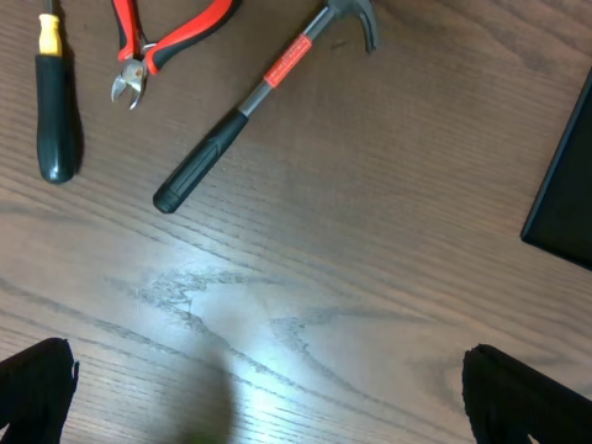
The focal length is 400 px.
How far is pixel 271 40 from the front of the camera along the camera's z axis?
0.814ft

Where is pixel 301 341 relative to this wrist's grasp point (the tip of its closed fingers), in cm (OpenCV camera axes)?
(1.1, 5.2, 19.6)

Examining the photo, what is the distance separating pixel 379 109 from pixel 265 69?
0.253 ft

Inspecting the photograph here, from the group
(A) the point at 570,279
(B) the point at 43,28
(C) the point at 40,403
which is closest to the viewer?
(C) the point at 40,403

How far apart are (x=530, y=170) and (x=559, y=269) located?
76 mm

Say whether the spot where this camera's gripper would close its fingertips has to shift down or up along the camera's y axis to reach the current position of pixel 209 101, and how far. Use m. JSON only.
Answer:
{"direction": "up", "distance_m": 0.111}

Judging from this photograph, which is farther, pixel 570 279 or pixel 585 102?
pixel 570 279

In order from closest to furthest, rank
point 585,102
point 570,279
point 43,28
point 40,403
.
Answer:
point 40,403, point 43,28, point 585,102, point 570,279

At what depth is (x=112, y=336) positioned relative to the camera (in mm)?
279

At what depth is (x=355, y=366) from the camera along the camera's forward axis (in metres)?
0.30

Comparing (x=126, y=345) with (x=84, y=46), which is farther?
(x=126, y=345)

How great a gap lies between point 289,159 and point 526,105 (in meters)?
0.16

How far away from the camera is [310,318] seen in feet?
0.94

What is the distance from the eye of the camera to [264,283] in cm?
28.0

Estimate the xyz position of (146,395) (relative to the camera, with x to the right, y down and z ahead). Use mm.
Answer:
(-112, 129, 290)

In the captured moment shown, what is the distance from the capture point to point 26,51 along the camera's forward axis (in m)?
0.24

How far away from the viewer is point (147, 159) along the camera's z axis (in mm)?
256

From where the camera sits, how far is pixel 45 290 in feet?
0.88

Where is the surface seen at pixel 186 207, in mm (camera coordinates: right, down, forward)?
(-73, -9, 265)

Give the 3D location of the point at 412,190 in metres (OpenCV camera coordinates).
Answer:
(0.078, -0.021, 0.275)

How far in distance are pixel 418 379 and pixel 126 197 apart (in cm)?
24.8

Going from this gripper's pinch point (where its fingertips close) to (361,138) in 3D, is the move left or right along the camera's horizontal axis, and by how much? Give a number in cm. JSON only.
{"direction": "right", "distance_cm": 5.0}

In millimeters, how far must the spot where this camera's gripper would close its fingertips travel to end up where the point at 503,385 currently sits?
50

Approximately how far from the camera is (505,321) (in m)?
0.30

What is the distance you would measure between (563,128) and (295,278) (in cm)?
20.4

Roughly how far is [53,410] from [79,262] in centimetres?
20.6

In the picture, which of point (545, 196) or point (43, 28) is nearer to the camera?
point (43, 28)
